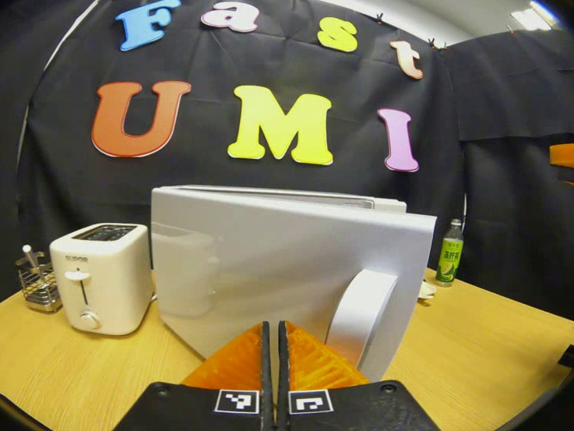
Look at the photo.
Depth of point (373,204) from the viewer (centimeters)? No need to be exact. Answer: 37 cm
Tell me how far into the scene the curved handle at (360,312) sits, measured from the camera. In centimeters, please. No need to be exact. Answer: 12 cm
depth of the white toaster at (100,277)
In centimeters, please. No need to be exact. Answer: 24 cm
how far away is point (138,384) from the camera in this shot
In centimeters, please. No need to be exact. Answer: 18 cm
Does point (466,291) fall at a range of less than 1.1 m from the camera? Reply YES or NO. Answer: YES
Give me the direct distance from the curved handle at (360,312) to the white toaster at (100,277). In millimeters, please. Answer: 303 mm
